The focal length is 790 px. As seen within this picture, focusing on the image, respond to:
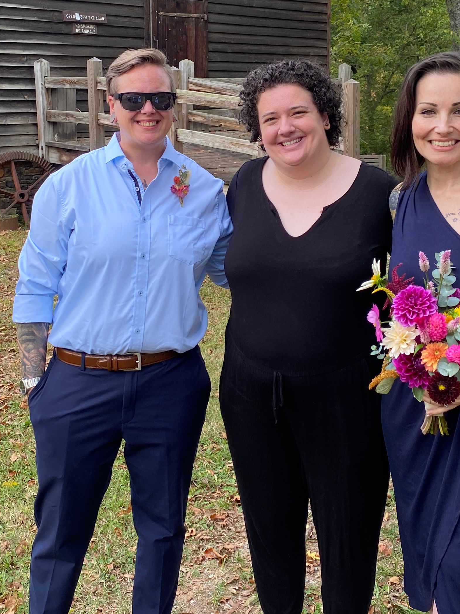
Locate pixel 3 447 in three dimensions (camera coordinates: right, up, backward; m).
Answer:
(-1.38, -0.84, -4.98)

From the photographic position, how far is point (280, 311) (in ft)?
7.80

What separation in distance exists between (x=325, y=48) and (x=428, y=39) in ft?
20.5

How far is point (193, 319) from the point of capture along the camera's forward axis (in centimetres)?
265

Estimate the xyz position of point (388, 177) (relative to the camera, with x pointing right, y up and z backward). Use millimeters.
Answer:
(497, 407, -2440)

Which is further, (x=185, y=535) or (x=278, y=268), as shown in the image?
(x=185, y=535)

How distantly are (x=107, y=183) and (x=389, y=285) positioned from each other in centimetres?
99

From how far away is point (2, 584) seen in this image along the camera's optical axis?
370cm

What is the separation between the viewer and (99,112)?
32.9 ft

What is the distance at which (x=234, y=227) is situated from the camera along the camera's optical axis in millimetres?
2539

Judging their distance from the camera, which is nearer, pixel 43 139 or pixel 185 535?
pixel 185 535

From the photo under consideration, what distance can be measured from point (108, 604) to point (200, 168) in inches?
78.3

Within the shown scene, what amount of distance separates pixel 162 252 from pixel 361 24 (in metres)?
19.0

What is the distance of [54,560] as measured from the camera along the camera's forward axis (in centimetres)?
275

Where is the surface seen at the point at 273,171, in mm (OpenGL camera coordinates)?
(143, 442, -2529)

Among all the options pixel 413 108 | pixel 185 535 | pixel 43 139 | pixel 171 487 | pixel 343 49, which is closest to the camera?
pixel 413 108

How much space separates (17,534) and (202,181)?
7.54 ft

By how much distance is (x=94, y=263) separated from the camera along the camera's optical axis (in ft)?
8.32

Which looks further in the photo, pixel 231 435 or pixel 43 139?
pixel 43 139

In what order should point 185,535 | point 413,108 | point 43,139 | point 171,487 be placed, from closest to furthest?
point 413,108
point 171,487
point 185,535
point 43,139

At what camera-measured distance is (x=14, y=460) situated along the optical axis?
4816 millimetres

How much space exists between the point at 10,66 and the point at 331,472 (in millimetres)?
10287

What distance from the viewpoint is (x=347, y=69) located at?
10.4 m
